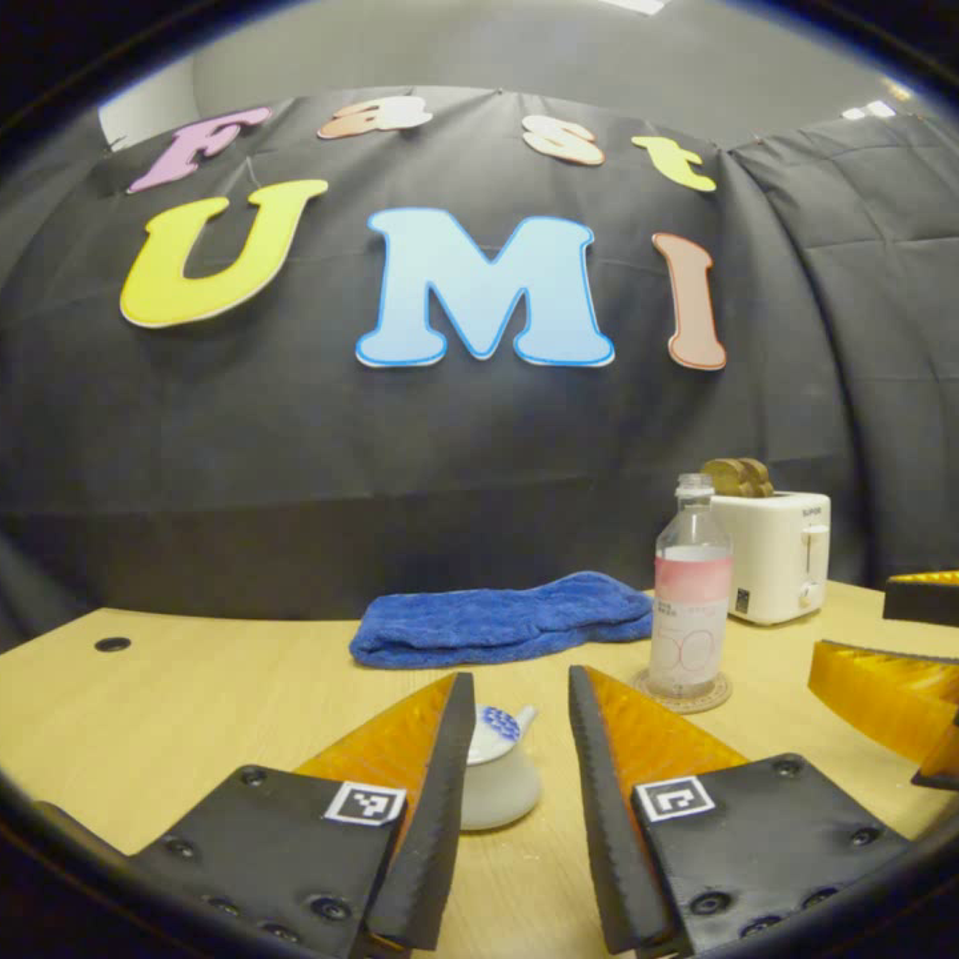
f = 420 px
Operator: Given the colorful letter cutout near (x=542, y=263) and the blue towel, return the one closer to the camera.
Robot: The blue towel
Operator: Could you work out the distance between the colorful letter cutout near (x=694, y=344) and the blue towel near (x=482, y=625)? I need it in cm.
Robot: Approximately 63.7 cm
